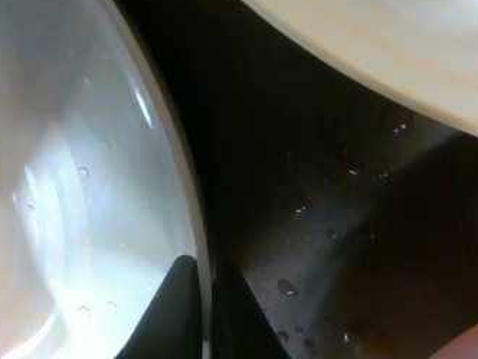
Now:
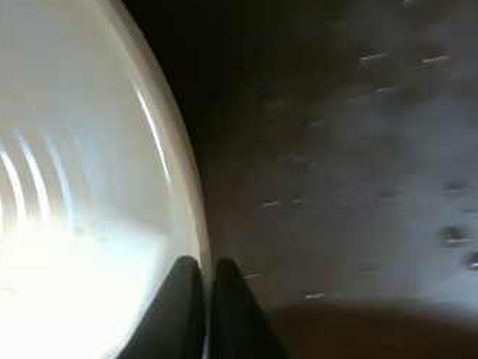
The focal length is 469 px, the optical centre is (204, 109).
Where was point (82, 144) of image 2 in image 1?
out of view
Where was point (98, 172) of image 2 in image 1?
out of view
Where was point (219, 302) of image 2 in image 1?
on the gripper
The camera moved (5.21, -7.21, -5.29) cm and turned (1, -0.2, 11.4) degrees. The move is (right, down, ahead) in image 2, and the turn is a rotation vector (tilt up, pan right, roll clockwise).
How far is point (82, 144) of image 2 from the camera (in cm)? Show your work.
In image 1: out of view, so can't triangulate
Estimated depth ≈ 10.6 cm
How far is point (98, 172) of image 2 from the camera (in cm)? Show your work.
In image 1: out of view, so can't triangulate
Estimated depth ≈ 10.7 cm
